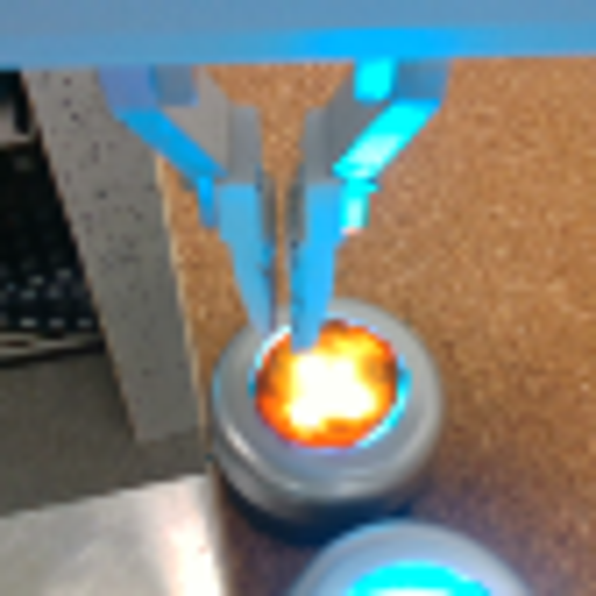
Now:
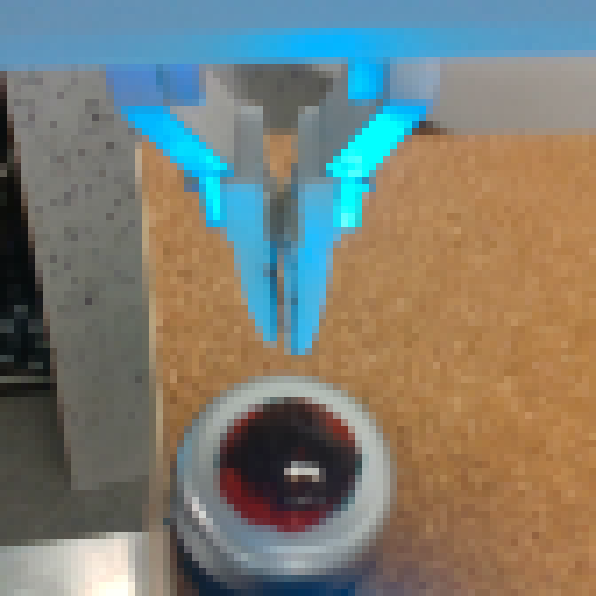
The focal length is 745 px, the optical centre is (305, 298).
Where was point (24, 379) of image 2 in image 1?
[77, 341]
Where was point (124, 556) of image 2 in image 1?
[188, 500]
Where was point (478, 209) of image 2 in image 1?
[513, 104]
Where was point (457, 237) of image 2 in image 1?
[492, 137]
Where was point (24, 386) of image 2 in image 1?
[78, 348]
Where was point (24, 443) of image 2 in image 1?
[85, 402]
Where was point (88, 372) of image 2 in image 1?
[136, 328]
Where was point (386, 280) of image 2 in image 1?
[419, 190]
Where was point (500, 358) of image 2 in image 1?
[548, 259]
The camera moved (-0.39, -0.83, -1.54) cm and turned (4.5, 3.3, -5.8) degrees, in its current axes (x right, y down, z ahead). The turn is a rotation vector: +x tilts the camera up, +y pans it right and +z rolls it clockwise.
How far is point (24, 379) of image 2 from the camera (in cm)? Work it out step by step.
In image 1: (77, 341)
Lens distortion: small
Corrected for the turn = (77, 341) rotated by (-4.5, -3.3, 5.8) degrees = (21, 375)
Shift in y = 375 - 379 = -4 px, too small to triangulate
Depth ≈ 160.8 cm
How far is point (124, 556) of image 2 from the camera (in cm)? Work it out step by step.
In image 1: (188, 500)
Lens distortion: small
Corrected for the turn = (188, 500) rotated by (-4.5, -3.3, 5.8) degrees = (117, 551)
Shift in x = 117 - 124 = -7 px, too small to triangulate
Depth ≈ 67.3 cm
